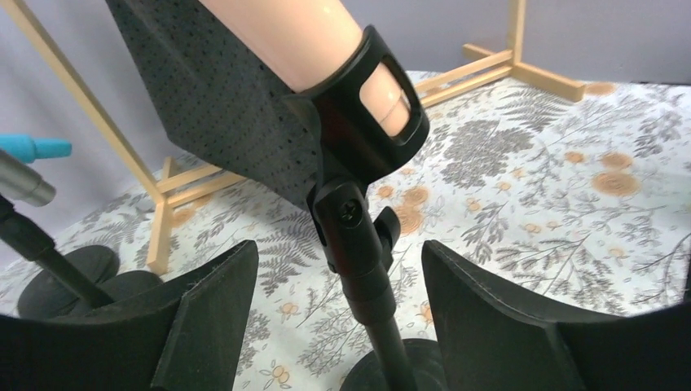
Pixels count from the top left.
Prompt: Compute the depth of pixel (549, 230) in camera coordinates.
Response: 33 centimetres

Prompt: Compute the depth of pixel (103, 323) in camera coordinates.
Response: 6 centimetres

Prompt: Compute the depth of pixel (123, 63) in camera coordinates.
Response: 56 centimetres

